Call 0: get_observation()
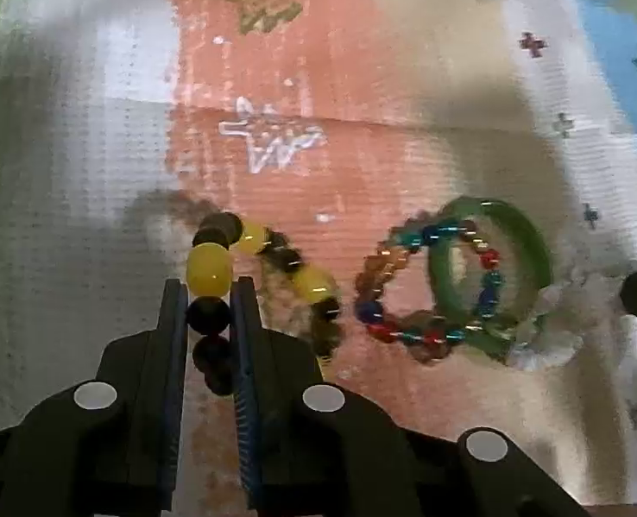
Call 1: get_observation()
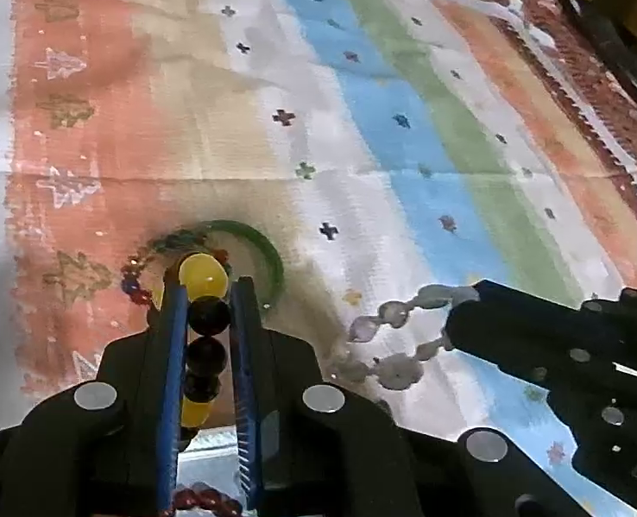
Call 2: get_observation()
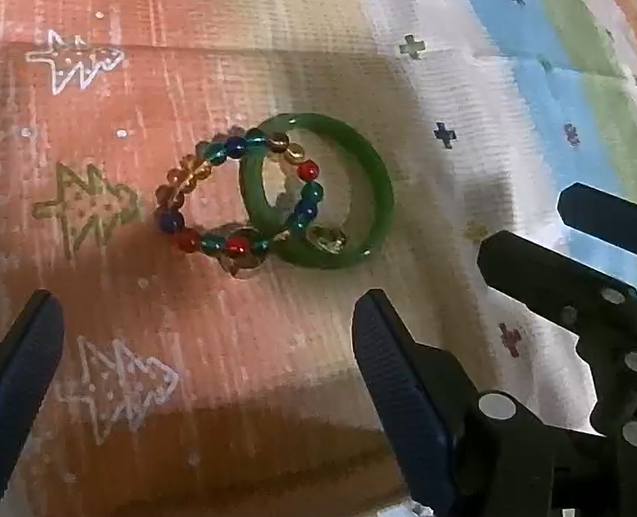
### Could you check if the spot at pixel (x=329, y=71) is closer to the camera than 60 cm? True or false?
True.

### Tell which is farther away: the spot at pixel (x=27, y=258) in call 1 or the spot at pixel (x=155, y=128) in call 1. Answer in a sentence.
As for the spot at pixel (x=27, y=258) in call 1 and the spot at pixel (x=155, y=128) in call 1, the farther away is the spot at pixel (x=155, y=128) in call 1.

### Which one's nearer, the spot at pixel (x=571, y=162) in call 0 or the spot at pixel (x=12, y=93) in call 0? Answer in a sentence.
When the spot at pixel (x=571, y=162) in call 0 and the spot at pixel (x=12, y=93) in call 0 are compared by distance to the camera, the closer is the spot at pixel (x=12, y=93) in call 0.

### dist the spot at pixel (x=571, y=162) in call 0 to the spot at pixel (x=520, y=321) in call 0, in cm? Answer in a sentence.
Taking depth into account, the spot at pixel (x=571, y=162) in call 0 and the spot at pixel (x=520, y=321) in call 0 are 11.0 cm apart.

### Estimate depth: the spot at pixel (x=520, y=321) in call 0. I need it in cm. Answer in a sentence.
Along the camera's viewing axis, the spot at pixel (x=520, y=321) in call 0 is 23.9 cm out.

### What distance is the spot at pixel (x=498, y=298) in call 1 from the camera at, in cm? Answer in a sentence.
The z-distance from the camera to the spot at pixel (x=498, y=298) in call 1 is 18.2 cm.

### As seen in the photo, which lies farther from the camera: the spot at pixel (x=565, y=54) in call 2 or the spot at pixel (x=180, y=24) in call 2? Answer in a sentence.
Comparing how far the spot at pixel (x=565, y=54) in call 2 and the spot at pixel (x=180, y=24) in call 2 are from the camera, the farther is the spot at pixel (x=565, y=54) in call 2.

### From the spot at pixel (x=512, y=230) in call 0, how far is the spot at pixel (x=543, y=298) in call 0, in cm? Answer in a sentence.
The 3D distance between the spot at pixel (x=512, y=230) in call 0 and the spot at pixel (x=543, y=298) in call 0 comes to 3.8 cm.

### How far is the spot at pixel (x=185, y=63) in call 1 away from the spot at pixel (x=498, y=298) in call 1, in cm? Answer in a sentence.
The spot at pixel (x=185, y=63) in call 1 and the spot at pixel (x=498, y=298) in call 1 are 36.9 cm apart.

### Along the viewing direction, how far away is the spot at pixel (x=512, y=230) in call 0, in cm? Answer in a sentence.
The camera's distance to the spot at pixel (x=512, y=230) in call 0 comes out to 25.4 cm.

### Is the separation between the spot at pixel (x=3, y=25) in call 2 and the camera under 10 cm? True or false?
False.

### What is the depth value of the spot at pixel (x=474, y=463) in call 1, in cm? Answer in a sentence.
The z-distance from the camera to the spot at pixel (x=474, y=463) in call 1 is 7.0 cm.

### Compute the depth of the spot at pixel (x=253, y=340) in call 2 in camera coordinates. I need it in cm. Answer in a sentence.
The spot at pixel (x=253, y=340) in call 2 is at a depth of 20.2 cm.

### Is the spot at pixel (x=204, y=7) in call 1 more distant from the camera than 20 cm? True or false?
True.

